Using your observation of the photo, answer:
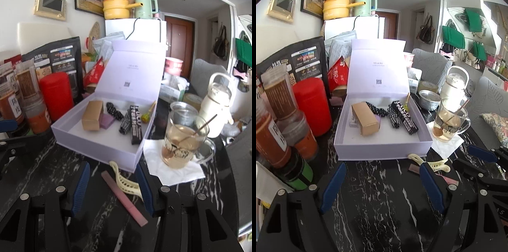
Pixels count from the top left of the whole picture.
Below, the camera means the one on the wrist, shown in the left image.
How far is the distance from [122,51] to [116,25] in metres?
0.621

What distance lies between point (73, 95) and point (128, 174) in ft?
1.228

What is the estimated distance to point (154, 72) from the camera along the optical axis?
0.415 meters

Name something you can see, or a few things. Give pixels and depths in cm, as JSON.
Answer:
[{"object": "lollipop", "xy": [145, 117], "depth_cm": 37.4}, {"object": "stirrer", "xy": [205, 124], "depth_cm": 21.8}, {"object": "long black packet", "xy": [135, 126], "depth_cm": 32.4}, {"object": "pink strip", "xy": [124, 196], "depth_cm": 20.1}, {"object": "tan carton", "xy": [92, 116], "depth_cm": 31.8}, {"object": "open lavender box", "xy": [95, 151], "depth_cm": 26.1}]

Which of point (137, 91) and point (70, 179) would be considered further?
point (137, 91)

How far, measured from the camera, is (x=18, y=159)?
0.249 m

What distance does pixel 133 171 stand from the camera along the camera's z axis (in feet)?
0.835

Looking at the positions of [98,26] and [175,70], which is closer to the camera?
[175,70]

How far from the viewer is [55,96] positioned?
0.334 meters

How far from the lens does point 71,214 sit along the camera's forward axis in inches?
2.26

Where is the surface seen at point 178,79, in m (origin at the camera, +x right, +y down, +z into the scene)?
(0.216, -0.188, 0.458)

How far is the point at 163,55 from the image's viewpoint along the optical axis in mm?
432

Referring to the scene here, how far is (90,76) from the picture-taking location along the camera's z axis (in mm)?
470

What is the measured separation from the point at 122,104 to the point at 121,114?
0.065m

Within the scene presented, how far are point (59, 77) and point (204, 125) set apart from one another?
1.303 feet

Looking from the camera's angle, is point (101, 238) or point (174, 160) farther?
point (174, 160)

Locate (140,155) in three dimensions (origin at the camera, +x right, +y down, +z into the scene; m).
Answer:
(0.034, 0.066, 0.283)

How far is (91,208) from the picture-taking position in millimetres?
187
